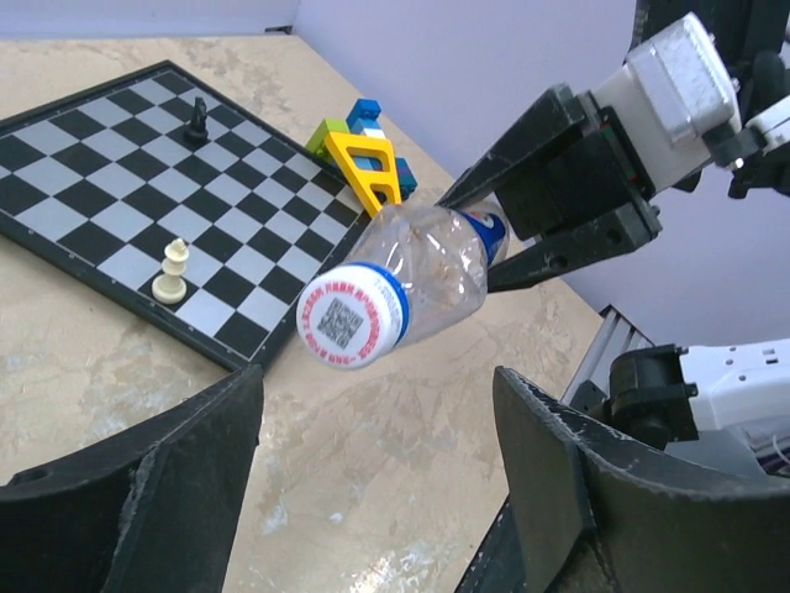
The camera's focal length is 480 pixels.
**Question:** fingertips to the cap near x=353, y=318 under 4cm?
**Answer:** Yep

